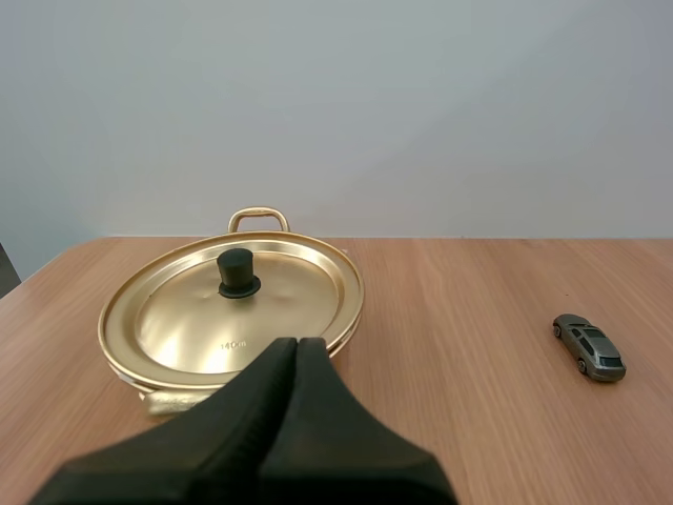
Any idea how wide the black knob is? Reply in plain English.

The estimated width of the black knob is 2cm.

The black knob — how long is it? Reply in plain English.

The longest visible dimension of the black knob is 3cm.

